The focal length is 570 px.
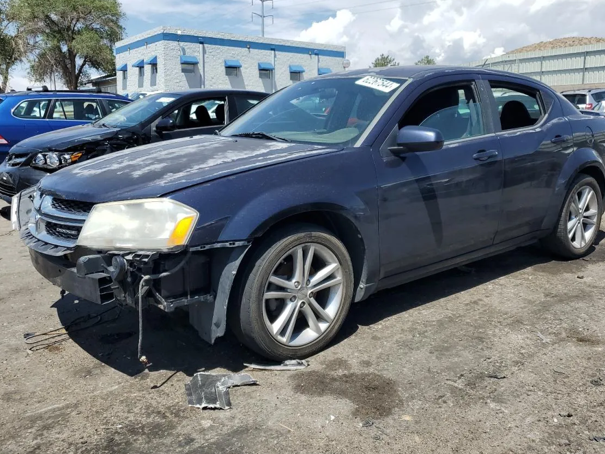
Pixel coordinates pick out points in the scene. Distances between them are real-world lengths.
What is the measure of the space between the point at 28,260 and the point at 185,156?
2900 mm

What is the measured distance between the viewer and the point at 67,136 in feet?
24.1

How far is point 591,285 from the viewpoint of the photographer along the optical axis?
14.9 feet

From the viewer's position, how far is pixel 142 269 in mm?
2786

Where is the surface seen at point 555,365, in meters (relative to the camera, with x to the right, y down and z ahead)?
(1.42, 0.78, 3.19)

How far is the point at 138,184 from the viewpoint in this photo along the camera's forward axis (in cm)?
306

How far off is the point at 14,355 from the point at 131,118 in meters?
4.70

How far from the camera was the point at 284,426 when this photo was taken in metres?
2.66

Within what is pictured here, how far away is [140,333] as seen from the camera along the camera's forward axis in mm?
2854

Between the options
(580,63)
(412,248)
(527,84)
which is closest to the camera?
(412,248)

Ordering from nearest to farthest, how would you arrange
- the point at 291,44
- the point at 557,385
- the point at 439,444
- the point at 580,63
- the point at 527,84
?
the point at 439,444
the point at 557,385
the point at 527,84
the point at 580,63
the point at 291,44

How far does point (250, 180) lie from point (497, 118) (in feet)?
7.44

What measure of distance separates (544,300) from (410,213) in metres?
1.40

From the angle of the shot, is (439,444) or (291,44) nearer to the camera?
(439,444)

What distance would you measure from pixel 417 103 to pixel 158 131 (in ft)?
14.0

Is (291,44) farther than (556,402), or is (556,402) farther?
(291,44)

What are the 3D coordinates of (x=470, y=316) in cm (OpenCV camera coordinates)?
(117, 62, 395)

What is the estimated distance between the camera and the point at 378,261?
356cm

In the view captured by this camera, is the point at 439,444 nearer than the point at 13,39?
Yes

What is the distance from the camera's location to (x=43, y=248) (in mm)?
3222

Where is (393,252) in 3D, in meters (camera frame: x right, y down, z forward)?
(0.58, 0.16, 3.62)

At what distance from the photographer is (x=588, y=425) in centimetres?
259

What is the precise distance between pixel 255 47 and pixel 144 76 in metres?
7.11
